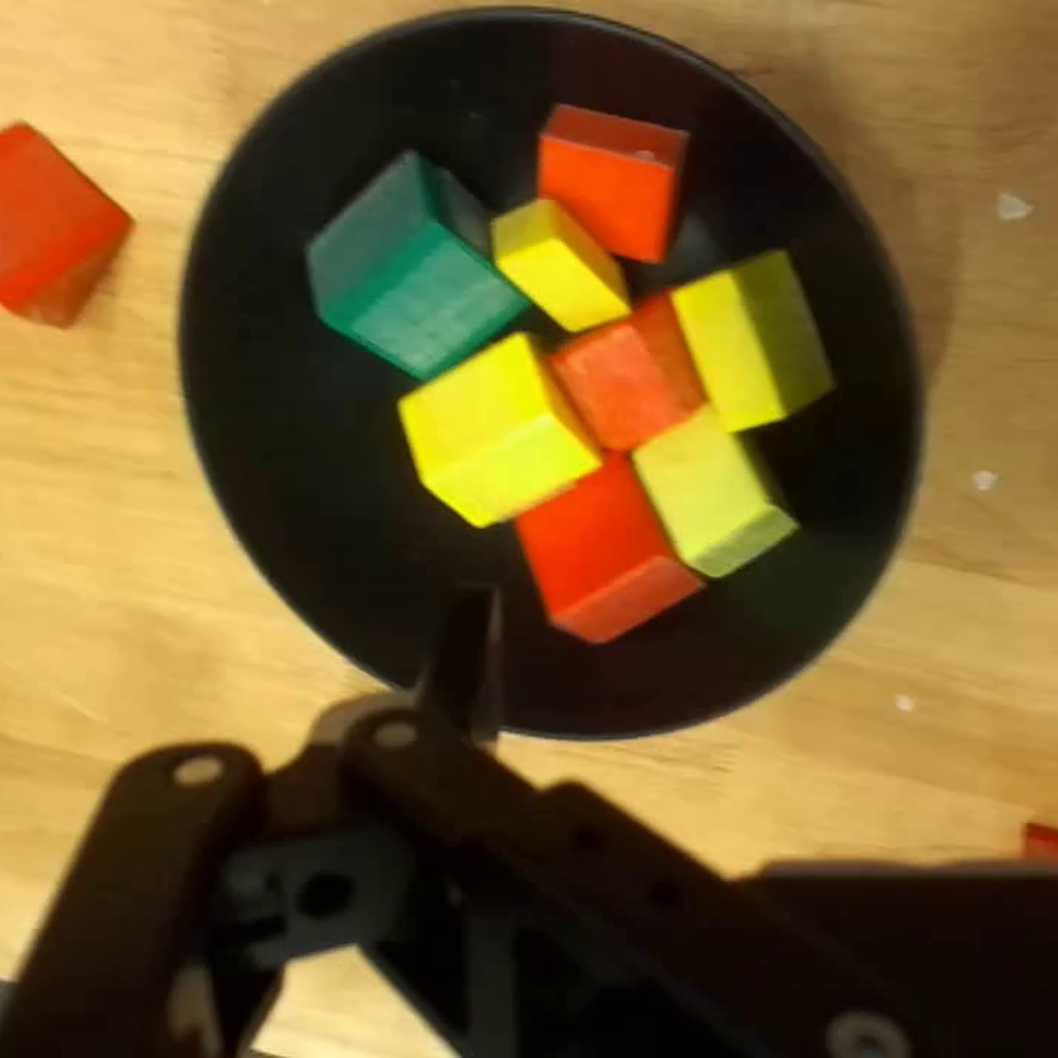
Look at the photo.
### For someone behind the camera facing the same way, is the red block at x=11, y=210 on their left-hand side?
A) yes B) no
A

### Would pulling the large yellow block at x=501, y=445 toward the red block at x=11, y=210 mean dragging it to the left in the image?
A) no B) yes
B

